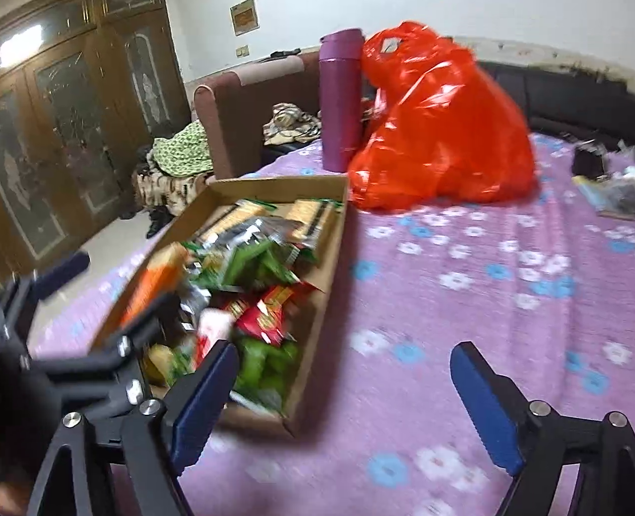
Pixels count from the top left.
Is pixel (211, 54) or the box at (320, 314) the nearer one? The box at (320, 314) is closer.
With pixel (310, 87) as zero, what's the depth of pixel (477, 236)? About -124.6 cm.
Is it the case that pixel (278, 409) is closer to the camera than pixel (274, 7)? Yes.
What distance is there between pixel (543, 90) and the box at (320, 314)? Approximately 147.8 cm.
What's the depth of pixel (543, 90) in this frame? Somewhere near 94.1 cm.
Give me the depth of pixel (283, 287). That's 22.3 cm.
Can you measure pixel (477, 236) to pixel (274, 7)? Just about 237.5 cm.
